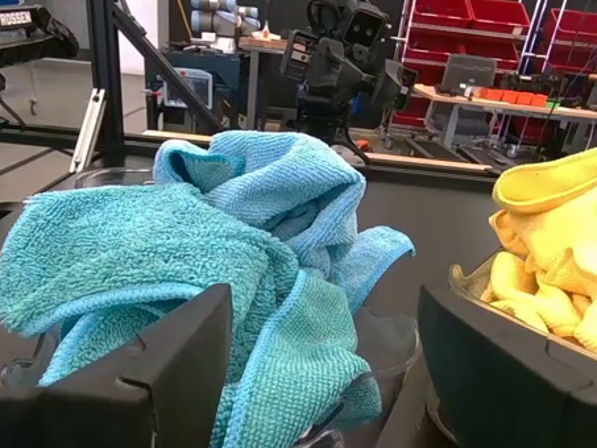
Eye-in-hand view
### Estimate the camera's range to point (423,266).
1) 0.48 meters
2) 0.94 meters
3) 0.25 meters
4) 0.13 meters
1) 0.48 meters

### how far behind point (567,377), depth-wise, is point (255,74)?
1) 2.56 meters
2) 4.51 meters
1) 2.56 meters

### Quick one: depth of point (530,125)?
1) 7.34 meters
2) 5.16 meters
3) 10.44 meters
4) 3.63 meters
4) 3.63 meters

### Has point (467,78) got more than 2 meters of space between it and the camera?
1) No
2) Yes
2) Yes

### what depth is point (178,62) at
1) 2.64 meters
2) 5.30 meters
1) 2.64 meters

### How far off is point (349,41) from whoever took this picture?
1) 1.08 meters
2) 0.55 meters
2) 0.55 meters

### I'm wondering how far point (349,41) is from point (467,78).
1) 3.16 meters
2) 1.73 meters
1) 3.16 meters

